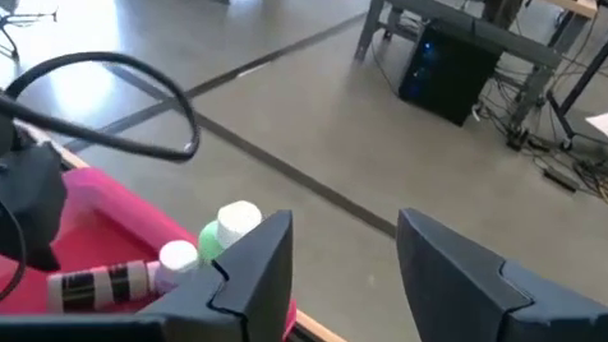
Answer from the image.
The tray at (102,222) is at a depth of 1.4 ft.
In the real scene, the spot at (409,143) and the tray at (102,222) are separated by 6.7 ft, point to point.
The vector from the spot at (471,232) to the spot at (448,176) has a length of 1.3 ft.
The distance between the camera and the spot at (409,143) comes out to 7.6 ft.
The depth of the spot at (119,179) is 5.4 ft.
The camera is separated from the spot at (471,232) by 6.1 ft.
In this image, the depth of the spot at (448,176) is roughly 7.1 ft.
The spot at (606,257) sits 6.4 ft from the camera.
